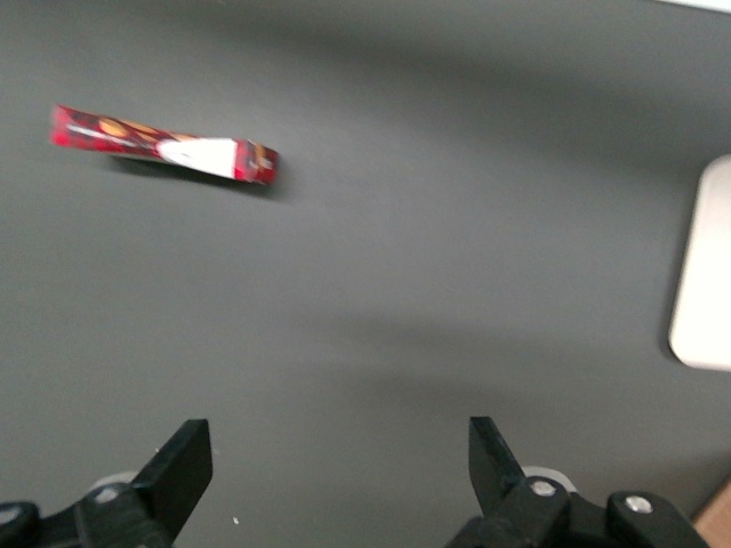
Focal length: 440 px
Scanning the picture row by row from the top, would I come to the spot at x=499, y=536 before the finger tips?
no

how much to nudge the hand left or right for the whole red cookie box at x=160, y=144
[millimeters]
202 mm left

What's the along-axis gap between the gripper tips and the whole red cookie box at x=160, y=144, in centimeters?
32.1 cm

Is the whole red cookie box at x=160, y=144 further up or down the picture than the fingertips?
up

